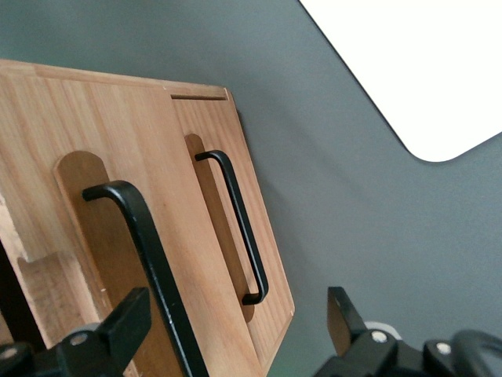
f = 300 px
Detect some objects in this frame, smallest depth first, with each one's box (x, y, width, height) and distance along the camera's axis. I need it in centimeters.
wooden cabinet: [0, 60, 294, 317]; 16.7 cm
white panel: [301, 0, 201, 162]; 32.1 cm

